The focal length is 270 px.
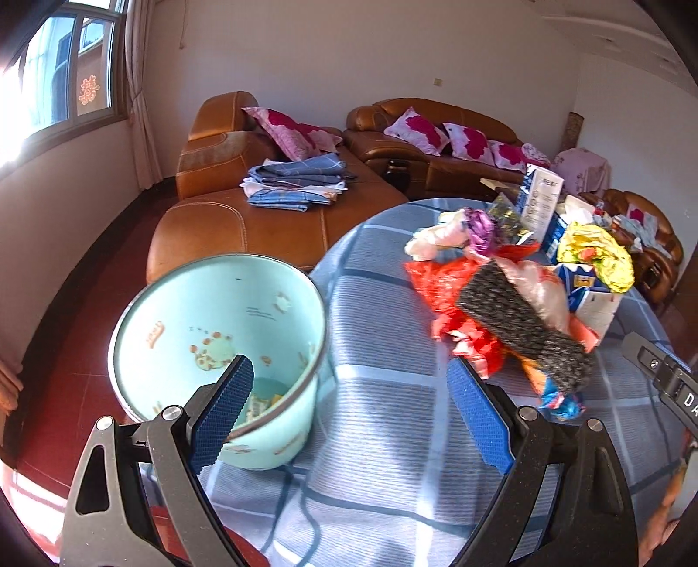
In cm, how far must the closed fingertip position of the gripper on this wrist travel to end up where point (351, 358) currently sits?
6.2

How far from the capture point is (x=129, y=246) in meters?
1.383

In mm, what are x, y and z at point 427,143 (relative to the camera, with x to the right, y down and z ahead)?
(624, -1152, 1889)

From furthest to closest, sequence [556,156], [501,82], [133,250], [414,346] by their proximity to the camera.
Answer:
[556,156]
[501,82]
[133,250]
[414,346]

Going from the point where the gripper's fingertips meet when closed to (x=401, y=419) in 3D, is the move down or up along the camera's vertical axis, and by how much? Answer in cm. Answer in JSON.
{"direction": "down", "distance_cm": 4.8}

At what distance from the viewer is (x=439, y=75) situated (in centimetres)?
207.3

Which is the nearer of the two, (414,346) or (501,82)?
(414,346)

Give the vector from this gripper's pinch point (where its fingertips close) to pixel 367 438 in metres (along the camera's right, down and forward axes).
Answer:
(0.012, 0.061, 0.019)

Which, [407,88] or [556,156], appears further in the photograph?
[556,156]

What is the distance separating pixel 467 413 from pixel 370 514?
124mm

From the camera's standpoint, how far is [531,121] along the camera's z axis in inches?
96.96

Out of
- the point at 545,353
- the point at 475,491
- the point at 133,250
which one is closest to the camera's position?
the point at 475,491

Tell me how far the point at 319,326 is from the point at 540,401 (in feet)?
0.676

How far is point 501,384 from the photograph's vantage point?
0.589 feet

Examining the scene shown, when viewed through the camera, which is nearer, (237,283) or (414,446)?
(414,446)

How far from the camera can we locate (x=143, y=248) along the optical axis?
1.368 metres

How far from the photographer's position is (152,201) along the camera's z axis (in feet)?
6.200

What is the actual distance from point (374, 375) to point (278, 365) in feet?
0.841

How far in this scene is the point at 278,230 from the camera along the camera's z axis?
2.701ft

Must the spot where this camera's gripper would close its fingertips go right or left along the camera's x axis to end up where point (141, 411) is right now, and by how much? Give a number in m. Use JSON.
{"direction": "left", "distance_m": 0.166}

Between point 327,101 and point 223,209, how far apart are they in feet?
6.414

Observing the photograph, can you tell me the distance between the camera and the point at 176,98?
1630 millimetres

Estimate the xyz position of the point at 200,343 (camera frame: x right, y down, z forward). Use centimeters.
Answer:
(-21.0, 8.0, 33.2)

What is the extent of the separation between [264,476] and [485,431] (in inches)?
13.94

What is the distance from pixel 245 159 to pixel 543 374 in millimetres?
1234

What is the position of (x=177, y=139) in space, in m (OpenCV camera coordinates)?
(-1.640, -1.394, 1.890)

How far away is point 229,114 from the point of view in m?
1.084
